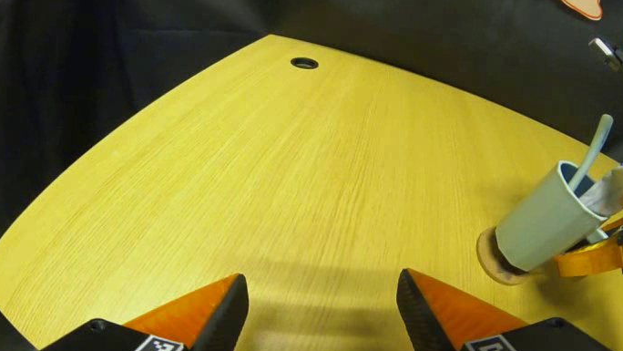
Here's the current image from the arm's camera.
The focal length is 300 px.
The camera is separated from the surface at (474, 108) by 51.7 centimeters.
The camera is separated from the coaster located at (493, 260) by 25.5 centimeters.
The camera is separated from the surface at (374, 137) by 38.0 centimeters.
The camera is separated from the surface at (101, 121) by 60.7 centimeters.
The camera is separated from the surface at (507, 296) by 22.6 centimeters.
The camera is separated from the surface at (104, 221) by 21.6 centimeters.
